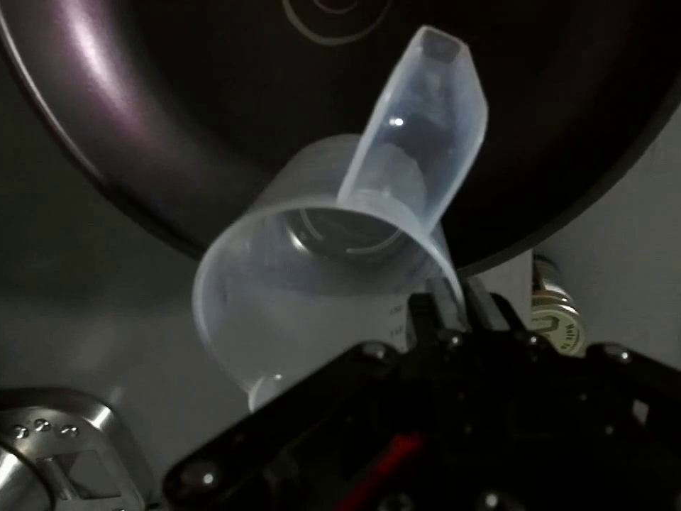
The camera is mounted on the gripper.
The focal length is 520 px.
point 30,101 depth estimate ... 25 centimeters
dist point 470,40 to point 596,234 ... 32 centimeters
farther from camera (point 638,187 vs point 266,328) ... Point 638,187
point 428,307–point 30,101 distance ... 21 centimeters
